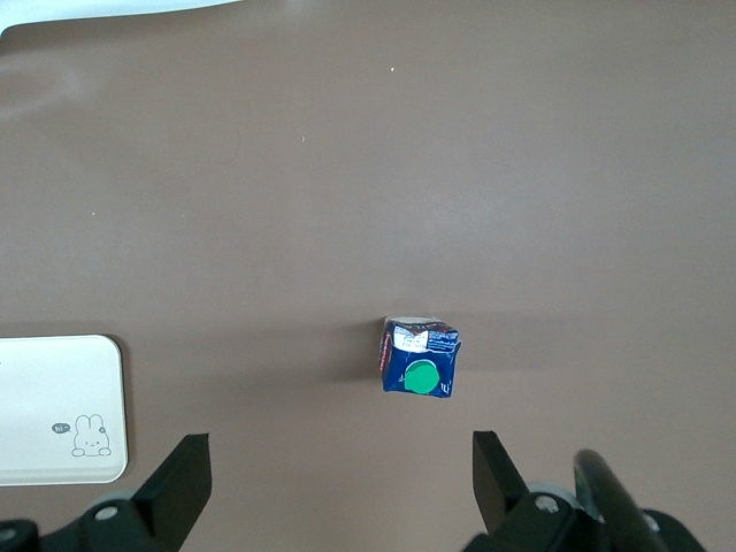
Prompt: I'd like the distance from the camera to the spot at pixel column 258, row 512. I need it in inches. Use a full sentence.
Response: The spot at pixel column 258, row 512 lies at roughly 25.8in from the camera.

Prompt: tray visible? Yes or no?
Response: yes

